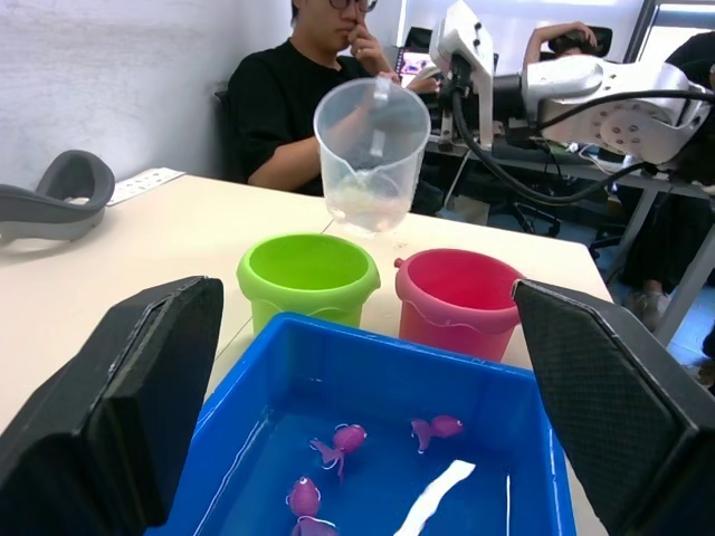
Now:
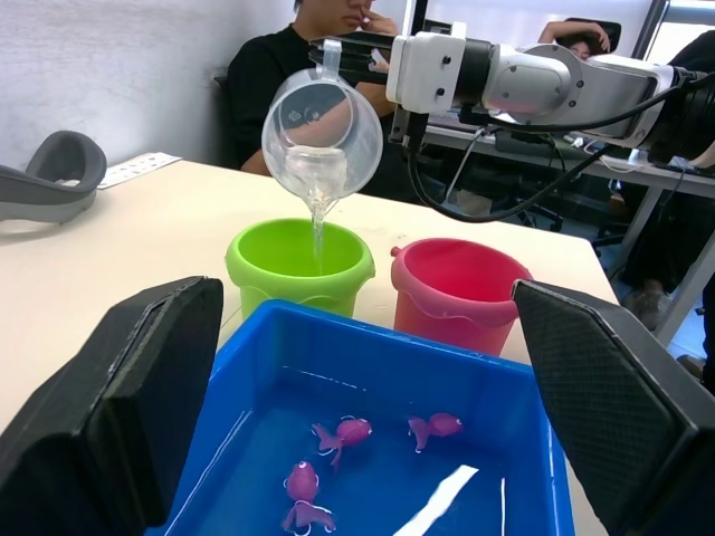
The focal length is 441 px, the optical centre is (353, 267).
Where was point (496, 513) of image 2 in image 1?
[501, 511]
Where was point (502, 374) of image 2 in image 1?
[503, 379]
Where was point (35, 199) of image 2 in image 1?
[47, 218]
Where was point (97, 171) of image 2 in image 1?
[106, 189]
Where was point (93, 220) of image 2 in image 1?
[102, 237]
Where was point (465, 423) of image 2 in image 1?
[466, 425]
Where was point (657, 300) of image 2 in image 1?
[656, 301]
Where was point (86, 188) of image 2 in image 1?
[96, 206]
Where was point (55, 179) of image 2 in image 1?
[64, 197]
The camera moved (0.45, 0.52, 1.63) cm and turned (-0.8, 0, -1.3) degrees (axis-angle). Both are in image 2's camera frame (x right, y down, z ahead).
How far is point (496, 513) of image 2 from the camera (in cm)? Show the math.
Match in image 1: (501, 511)
Lens distortion: small
Without the rotation = (501, 511) rotated by (0.8, 0, 1.3) degrees = (494, 506)
Parallax in y = 506 − 513 = -7 px, too small to triangulate
Depth by eye ≈ 25.5 cm
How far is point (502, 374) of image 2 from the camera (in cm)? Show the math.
Match in image 1: (503, 379)
Lens distortion: small
Without the rotation = (503, 379) rotated by (0.8, 0, 1.3) degrees = (500, 376)
Parallax in x = 500 − 502 = -2 px, too small to triangulate
Depth by eye ≈ 26.7 cm
